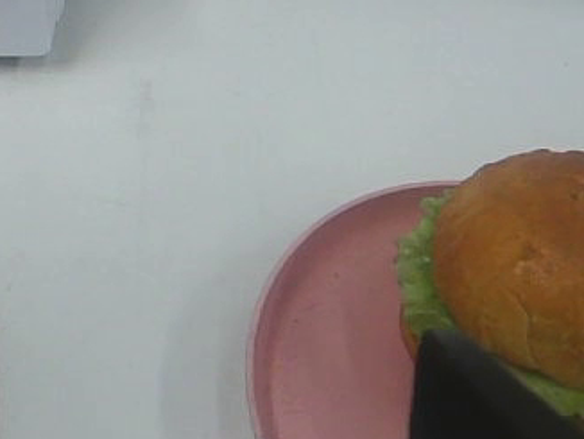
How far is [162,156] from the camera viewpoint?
449mm

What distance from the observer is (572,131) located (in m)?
0.47

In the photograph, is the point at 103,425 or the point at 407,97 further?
the point at 407,97

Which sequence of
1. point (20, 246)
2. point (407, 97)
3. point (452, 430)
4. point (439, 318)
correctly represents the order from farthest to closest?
point (407, 97) → point (20, 246) → point (439, 318) → point (452, 430)

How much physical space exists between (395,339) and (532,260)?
3.49 inches

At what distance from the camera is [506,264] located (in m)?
0.32

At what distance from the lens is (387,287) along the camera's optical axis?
1.310ft

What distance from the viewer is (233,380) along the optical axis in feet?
1.22

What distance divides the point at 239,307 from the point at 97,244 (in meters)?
0.07

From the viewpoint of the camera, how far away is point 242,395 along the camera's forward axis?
36.8cm

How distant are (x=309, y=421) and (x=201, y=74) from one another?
21.2 cm

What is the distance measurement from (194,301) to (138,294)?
0.03m

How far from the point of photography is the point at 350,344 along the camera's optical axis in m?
0.38

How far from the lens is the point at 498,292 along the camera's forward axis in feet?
1.04

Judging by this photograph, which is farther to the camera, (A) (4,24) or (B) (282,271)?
(A) (4,24)

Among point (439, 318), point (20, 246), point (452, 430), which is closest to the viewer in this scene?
point (452, 430)

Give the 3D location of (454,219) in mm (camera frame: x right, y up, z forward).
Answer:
(59, 0, 337)

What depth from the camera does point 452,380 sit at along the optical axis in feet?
0.38

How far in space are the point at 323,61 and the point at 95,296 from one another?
0.629ft

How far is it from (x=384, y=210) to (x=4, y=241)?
0.17m

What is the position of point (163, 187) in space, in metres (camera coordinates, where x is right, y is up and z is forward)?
(-0.063, 0.016, 0.435)

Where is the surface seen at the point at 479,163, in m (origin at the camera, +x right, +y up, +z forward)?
(0.093, 0.028, 0.456)

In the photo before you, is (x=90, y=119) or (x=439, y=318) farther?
(x=90, y=119)
